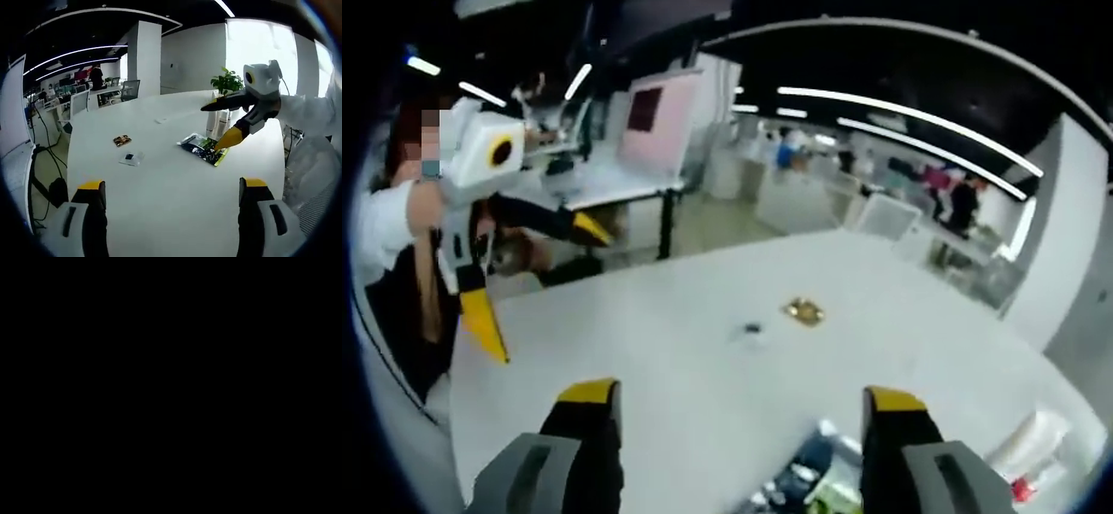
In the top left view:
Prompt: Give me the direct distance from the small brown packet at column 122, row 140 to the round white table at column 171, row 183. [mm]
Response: Approximately 256 mm.

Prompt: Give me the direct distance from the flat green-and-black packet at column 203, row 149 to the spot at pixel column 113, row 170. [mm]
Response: Approximately 289 mm.

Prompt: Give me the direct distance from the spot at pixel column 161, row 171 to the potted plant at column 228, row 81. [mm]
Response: Approximately 1073 mm.

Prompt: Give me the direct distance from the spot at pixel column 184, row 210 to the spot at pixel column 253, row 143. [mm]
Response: Approximately 390 mm.

